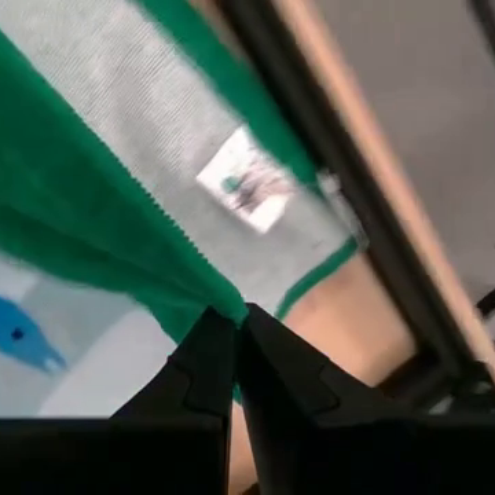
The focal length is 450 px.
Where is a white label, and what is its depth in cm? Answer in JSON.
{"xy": [244, 179], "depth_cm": 22.3}
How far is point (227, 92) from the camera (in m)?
0.22
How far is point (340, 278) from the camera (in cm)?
24.6
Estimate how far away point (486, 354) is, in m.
0.25
